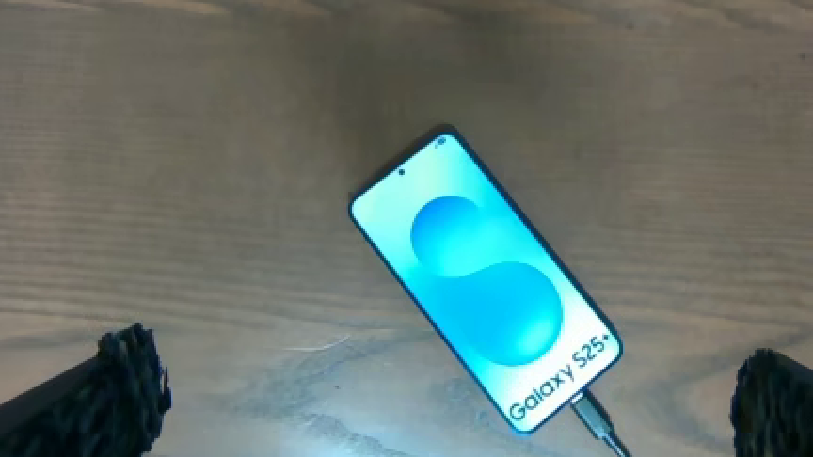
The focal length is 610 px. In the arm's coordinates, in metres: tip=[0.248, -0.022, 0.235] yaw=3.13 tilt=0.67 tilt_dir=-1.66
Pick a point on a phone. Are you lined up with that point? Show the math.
Phone: at (526, 330)
Where the gripper would land if lowered vertically: (420, 324)
Gap right in the picture ≈ 0.056 m
Gap up in the picture ≈ -0.002 m
Picture right, in the arm's axes = (cos(yaw), sin(yaw)) = (cos(3.13), sin(3.13)) = (-1.000, 0.012)
Picture up, in the arm's axes = (-sin(yaw), cos(yaw)) = (-0.012, -1.000)
Move = gap right · picture right + gap up · picture up = 0.056 · (-1.000, 0.012) + (-0.002) · (-0.012, -1.000) = (-0.056, 0.003) m
New position = tip + move = (0.248, -0.022) + (-0.056, 0.003) = (0.192, -0.019) m
Distance to move = √((-0.056)² + 0.003²) = 0.056 m
Lined up (within 0.02 m)? 0.056 ≥ 0.02, so no
